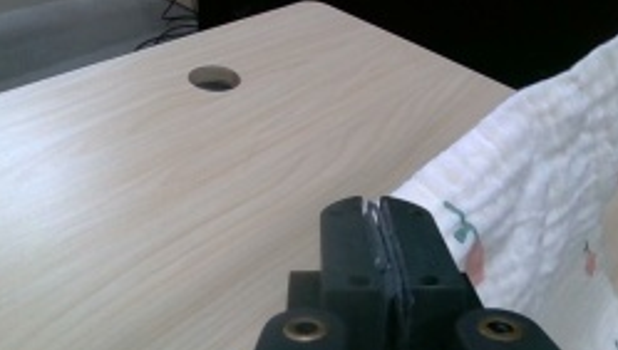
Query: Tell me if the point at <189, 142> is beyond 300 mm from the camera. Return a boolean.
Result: true
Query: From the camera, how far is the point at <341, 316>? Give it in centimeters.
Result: about 7.7 cm
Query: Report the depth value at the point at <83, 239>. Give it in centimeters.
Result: about 34.6 cm
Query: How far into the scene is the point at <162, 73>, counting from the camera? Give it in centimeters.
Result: about 52.2 cm
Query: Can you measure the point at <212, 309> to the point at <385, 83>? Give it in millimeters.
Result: about 333 mm
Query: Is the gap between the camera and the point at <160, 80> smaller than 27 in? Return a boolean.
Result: true
